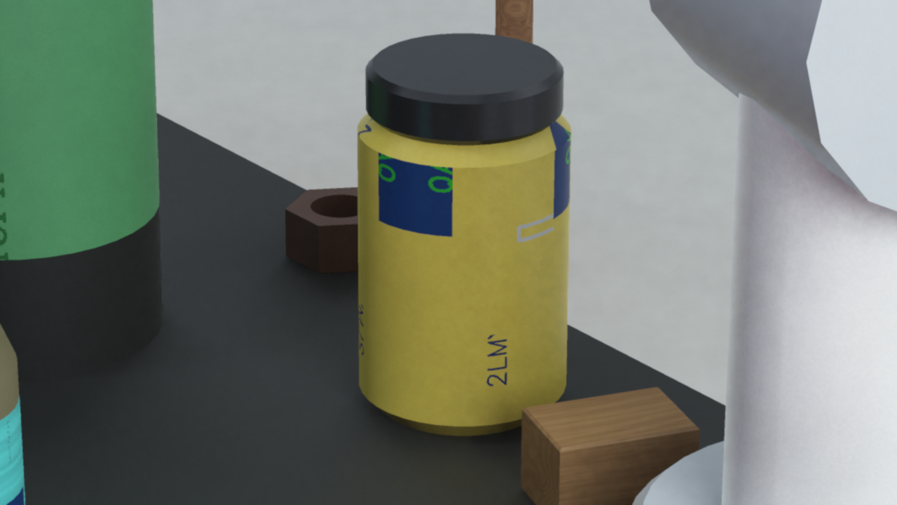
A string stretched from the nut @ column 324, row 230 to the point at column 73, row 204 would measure 11cm.
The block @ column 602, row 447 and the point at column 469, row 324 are 6cm apart.
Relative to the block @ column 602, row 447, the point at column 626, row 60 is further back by 257cm.
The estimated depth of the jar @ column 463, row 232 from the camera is 90cm.
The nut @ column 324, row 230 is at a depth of 103cm.
